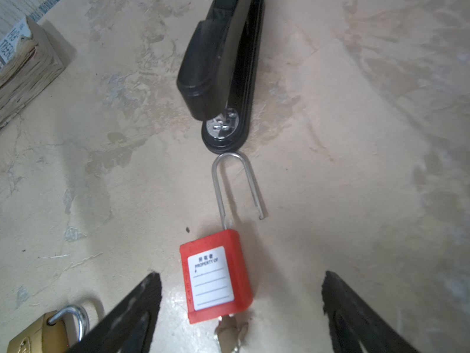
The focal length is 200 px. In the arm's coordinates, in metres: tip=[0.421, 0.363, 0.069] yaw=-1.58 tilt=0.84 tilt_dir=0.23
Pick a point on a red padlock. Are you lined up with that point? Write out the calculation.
Red padlock: pixel (215, 280)
Going straight down, the gripper lands at: (257, 275)
Gap right in the picture ≈ -0.023 m
Gap up in the picture ≈ -0.001 m
Picture right, in the arm's axes = (cos(yaw), sin(yaw)) = (cos(-1.58), sin(-1.58)) = (-0.009, -1.000)
Picture up, in the arm's axes = (-sin(yaw), cos(yaw)) = (1.000, -0.009)
Move = gap right × picture right + gap up × picture up = -0.023 × (-0.009, -1.000) + (-0.001) × (1.000, -0.009) = (-0.001, 0.023) m
Goal = tip + move = (0.421, 0.363) + (-0.001, 0.023) = (0.420, 0.386) m
Length of the move = √((-0.001)² + 0.023²) = 0.023 m
Lined up (within 0.02 m)? 0.023 ≥ 0.02, so no
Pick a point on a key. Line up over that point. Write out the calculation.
Key: pixel (228, 331)
Going straight down, the gripper lands at: (257, 275)
Gap right in the picture ≈ -0.016 m
Gap up in the picture ≈ -0.029 m
Picture right, in the arm's axes = (cos(yaw), sin(yaw)) = (cos(-1.58), sin(-1.58)) = (-0.009, -1.000)
Picture up, in the arm's axes = (-sin(yaw), cos(yaw)) = (1.000, -0.009)
Move = gap right × picture right + gap up × picture up = -0.016 × (-0.009, -1.000) + (-0.029) × (1.000, -0.009) = (-0.029, 0.016) m
Goal = tip + move = (0.421, 0.363) + (-0.029, 0.016) = (0.392, 0.379) m
Length of the move = √((-0.029)² + 0.016²) = 0.033 m
Lined up already (within 0.02 m)? 0.033 ≥ 0.02, so no
